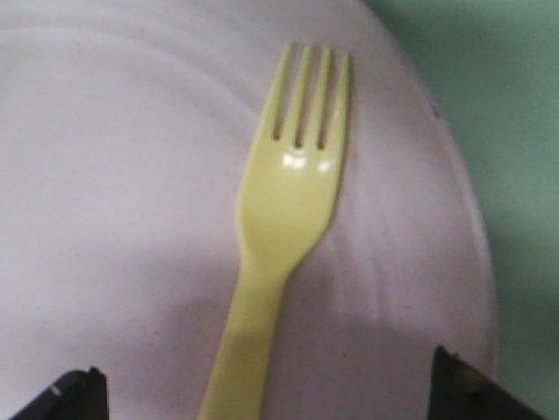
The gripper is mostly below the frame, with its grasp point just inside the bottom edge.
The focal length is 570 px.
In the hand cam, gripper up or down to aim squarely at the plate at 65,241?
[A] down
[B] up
B
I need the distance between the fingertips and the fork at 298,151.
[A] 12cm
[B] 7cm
B
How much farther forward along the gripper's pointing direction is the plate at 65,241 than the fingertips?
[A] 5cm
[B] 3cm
A
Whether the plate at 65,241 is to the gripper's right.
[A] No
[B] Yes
A
